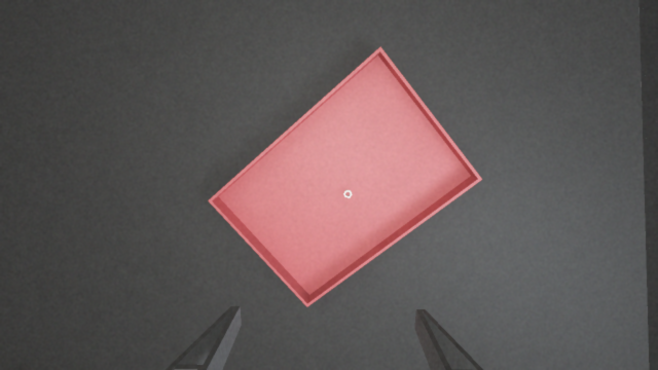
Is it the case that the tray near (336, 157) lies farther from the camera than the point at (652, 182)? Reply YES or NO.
NO.

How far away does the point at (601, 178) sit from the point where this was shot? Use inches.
It's 14.8 inches away.

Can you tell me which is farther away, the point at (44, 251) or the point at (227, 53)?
The point at (44, 251) is more distant.

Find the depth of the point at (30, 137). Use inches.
That's 16.2 inches.

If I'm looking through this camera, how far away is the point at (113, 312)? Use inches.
Roughly 18.3 inches.

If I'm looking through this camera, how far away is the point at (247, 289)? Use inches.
It's about 17.4 inches away.

